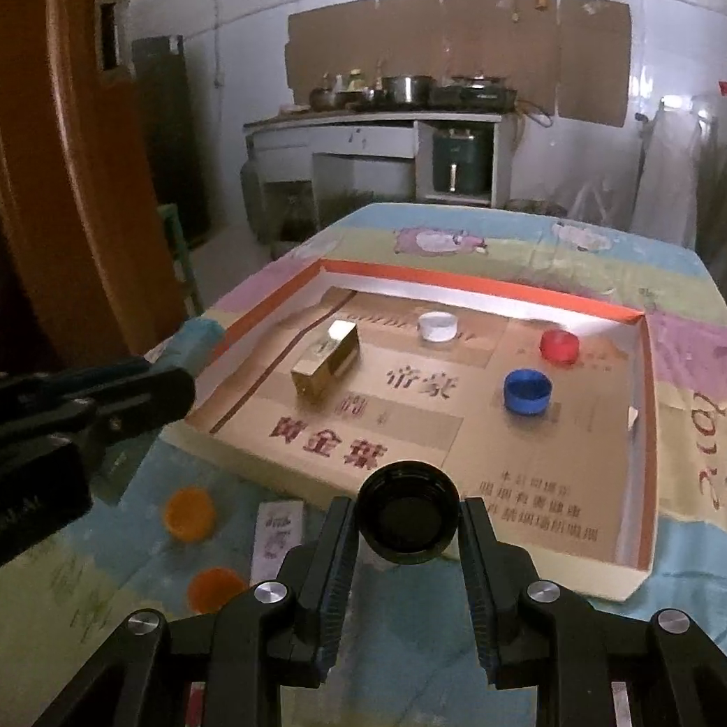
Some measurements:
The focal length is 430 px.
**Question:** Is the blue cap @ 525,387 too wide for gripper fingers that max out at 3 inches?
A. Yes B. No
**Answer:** B

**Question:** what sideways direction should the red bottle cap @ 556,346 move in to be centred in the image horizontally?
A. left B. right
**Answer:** A

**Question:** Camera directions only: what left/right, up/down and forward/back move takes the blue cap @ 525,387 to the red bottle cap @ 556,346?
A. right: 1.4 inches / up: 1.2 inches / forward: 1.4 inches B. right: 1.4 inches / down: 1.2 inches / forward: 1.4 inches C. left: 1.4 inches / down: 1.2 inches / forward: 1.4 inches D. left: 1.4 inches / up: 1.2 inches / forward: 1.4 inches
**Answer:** A

